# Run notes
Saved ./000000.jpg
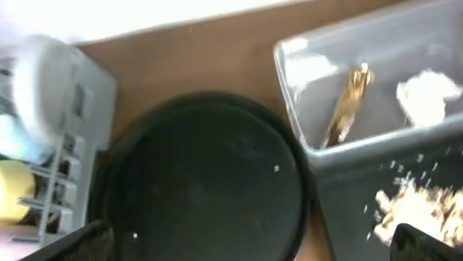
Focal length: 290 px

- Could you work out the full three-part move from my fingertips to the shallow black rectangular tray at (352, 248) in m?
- Right: 0.141 m, then down: 0.247 m, then forward: 0.230 m.
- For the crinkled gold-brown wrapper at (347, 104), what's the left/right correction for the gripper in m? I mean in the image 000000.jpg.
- Right: 0.152 m.
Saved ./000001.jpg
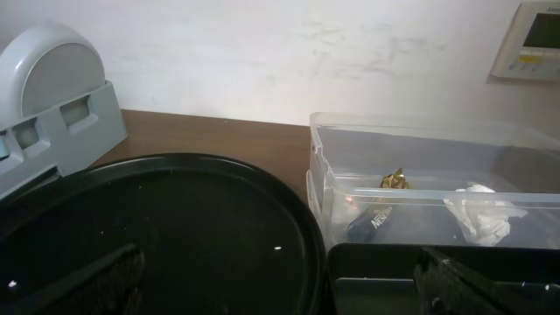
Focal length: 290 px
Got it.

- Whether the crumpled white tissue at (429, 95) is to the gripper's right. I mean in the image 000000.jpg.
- Yes.
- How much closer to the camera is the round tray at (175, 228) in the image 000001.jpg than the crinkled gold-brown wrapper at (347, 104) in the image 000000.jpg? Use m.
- 0.133 m.
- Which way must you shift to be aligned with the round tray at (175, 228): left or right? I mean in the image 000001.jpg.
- Left.
